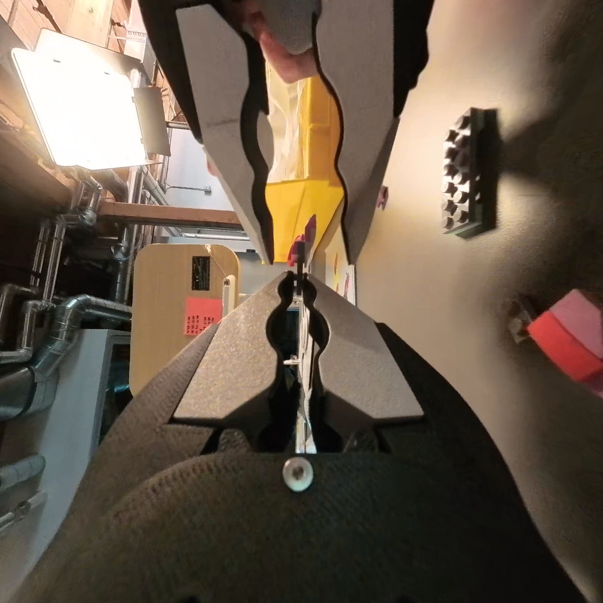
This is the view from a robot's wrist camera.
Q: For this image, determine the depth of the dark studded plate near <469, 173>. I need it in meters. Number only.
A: 0.103
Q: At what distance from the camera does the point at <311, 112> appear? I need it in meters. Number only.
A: 0.275
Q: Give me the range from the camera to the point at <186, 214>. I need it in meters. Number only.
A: 2.906
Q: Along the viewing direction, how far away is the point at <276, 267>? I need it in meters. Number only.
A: 4.345
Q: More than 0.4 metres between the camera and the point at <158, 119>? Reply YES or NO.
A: YES
